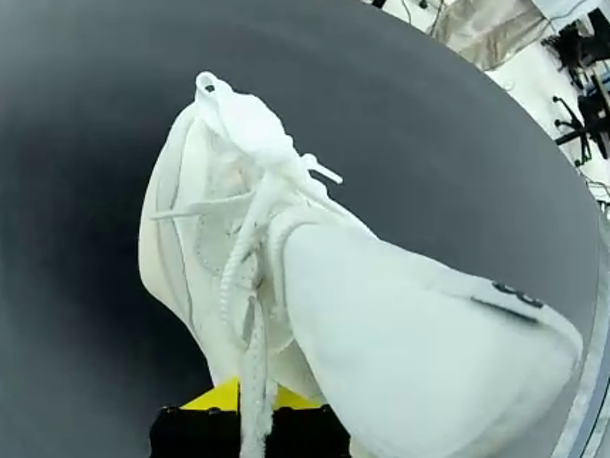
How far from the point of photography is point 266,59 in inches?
9.98

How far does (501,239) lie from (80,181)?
1.370ft

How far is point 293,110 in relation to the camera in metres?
0.248

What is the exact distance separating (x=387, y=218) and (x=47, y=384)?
32.5 centimetres

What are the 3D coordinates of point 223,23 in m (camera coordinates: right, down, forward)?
(-0.072, -0.218, 0.253)

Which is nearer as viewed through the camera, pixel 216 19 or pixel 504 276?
pixel 216 19

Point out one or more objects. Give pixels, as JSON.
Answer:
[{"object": "shoe", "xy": [368, 300]}]

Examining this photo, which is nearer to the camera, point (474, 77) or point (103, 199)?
point (103, 199)

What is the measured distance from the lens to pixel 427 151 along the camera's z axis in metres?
0.277

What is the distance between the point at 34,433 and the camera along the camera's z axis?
5.37 inches

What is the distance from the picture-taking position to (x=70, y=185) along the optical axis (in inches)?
7.49

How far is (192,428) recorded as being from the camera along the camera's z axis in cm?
6.6

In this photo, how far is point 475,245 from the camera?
0.274 metres

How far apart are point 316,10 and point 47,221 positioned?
353 mm

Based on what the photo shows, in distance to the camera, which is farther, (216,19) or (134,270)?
(216,19)

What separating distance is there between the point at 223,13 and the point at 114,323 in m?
0.321

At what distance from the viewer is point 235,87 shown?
0.787 feet

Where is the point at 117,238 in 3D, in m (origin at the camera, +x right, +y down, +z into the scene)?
(-0.140, 0.004, 0.194)
